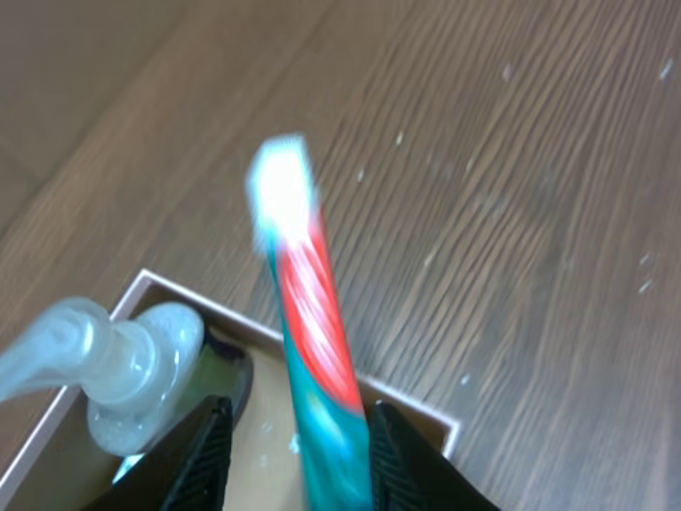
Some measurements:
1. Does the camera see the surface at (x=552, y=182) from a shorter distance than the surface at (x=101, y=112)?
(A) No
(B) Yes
(B) Yes
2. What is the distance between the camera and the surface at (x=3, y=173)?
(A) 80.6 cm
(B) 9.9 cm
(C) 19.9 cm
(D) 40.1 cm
(D) 40.1 cm
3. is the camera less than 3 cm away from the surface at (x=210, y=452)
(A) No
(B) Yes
(A) No
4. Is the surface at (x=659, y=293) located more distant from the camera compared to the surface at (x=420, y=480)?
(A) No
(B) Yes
(B) Yes
